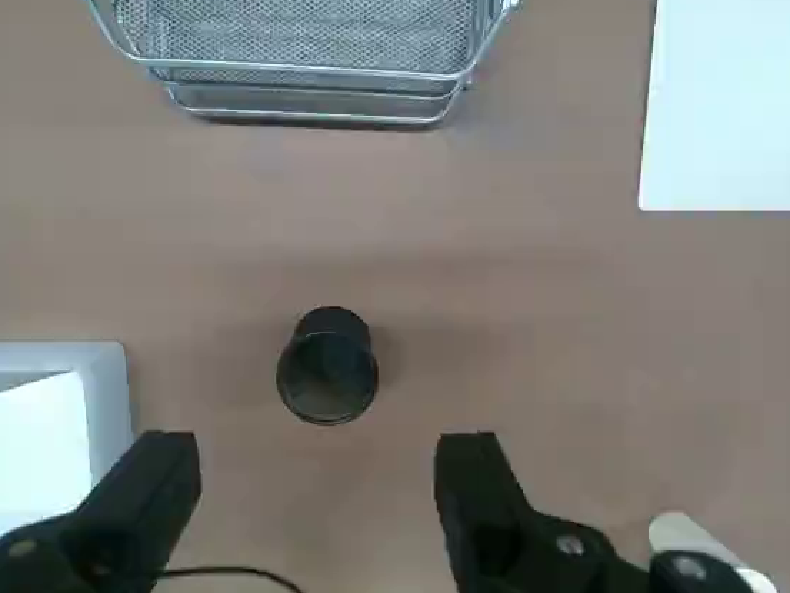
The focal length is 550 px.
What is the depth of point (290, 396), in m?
0.499
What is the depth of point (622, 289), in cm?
57.1
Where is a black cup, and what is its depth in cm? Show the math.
Location: (326, 366)
Edges: (327, 306), (327, 425)
Span in the image = 425 - 306 = 119 px
Physical span ≈ 11.8 cm
Depth = focal length · physical span / span in the image = 550 · 11.8 / 119 = 54.5 cm
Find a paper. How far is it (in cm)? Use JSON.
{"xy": [2, 452], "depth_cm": 60.3}
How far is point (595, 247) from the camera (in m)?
0.562
